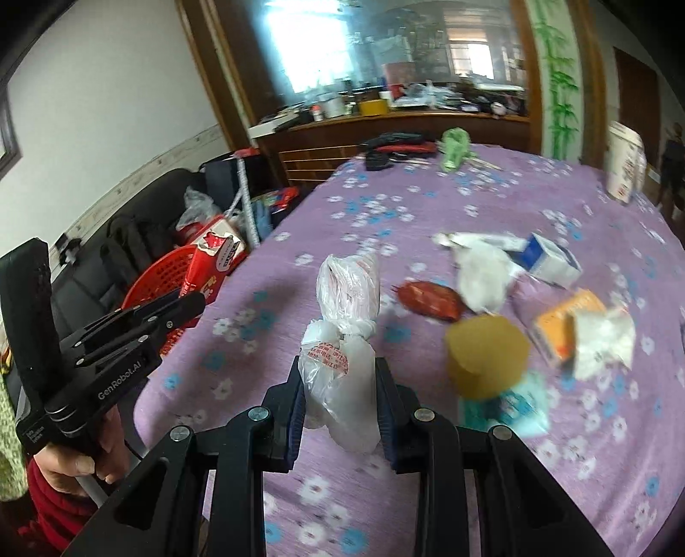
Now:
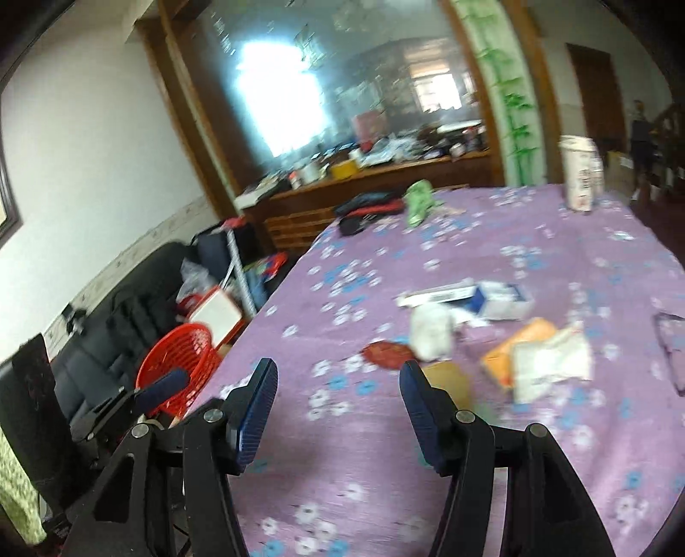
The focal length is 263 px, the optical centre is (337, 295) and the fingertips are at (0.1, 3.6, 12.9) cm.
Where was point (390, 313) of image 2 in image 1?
[425, 252]
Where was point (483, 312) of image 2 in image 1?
[537, 268]
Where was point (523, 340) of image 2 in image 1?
[579, 308]
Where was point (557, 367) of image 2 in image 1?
[616, 344]
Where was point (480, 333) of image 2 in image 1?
[533, 290]
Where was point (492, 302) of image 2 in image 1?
[549, 259]
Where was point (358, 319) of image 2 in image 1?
[388, 254]
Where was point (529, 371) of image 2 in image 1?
[592, 342]
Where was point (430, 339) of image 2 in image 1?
[483, 285]
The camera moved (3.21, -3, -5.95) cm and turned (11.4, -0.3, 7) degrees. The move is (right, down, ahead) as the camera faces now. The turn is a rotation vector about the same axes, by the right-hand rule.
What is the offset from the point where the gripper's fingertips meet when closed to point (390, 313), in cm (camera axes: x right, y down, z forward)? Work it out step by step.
Match in image 1: (425, 252)
Lens distortion: too large to triangulate
Estimated depth ≈ 38.3 cm
Right of the camera = (x - centre x) * depth / focal length = (390 - 337) * 38.3 / 263 = 7.7 cm
Down from the camera = (y - centre y) * depth / focal length = (313 - 295) * 38.3 / 263 = 2.6 cm
From the fingertips = (right, down, depth) - fingertips = (7.7, 2.6, 38.3) - (0.1, 3.6, 12.9) = (7.6, -1.0, 25.4) cm
Would the fingertips close on that exact spot? no
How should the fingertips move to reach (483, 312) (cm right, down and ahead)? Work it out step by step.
Match in image 1: (537, 268)
Lens distortion: too large to triangulate
Estimated depth ≈ 27.6 cm
Right of the camera ≈ 17.2 cm
Down from the camera ≈ 2.0 cm
From the fingertips = (right, down, depth) - fingertips = (17.2, 2.0, 27.6) - (0.1, 3.6, 12.9) = (17.1, -1.6, 14.7) cm
Would the fingertips close on that exact spot? no
